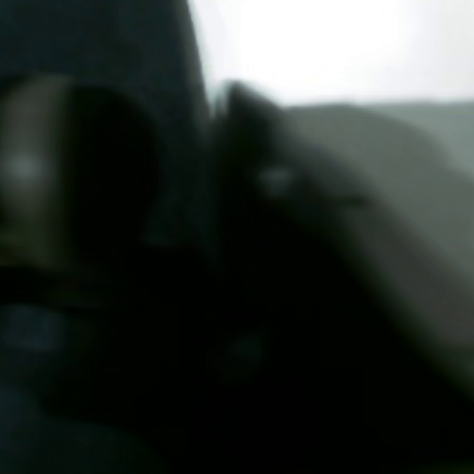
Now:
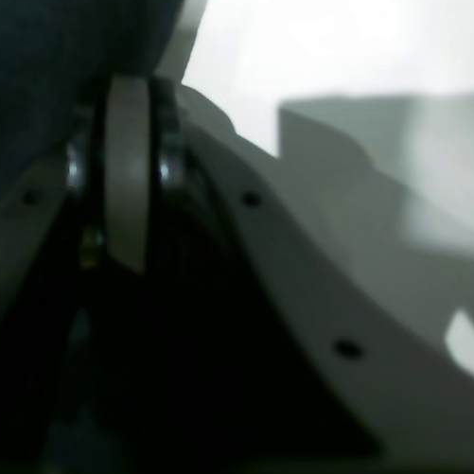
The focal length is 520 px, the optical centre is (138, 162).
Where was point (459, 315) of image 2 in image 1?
hidden
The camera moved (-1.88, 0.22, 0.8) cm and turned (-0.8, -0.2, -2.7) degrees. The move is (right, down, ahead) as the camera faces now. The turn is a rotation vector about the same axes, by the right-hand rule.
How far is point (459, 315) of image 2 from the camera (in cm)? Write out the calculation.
Match in image 1: hidden, so can't triangulate
Depth ≈ 13.1 cm
